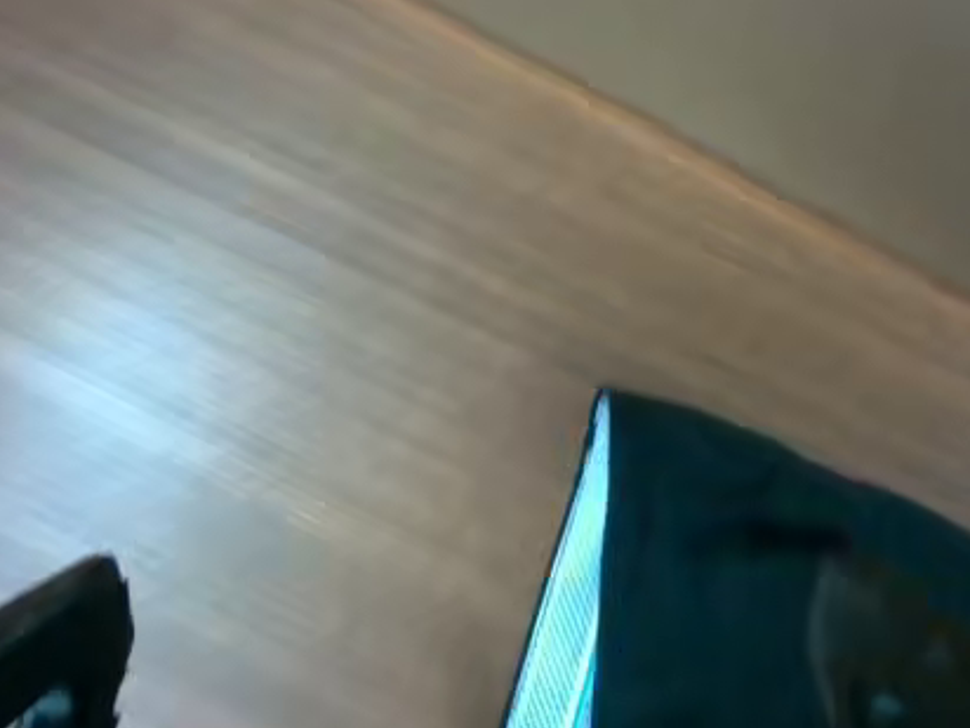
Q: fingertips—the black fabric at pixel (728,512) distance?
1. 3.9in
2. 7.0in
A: 2. 7.0in
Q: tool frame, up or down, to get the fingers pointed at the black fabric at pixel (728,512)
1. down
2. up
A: 1. down
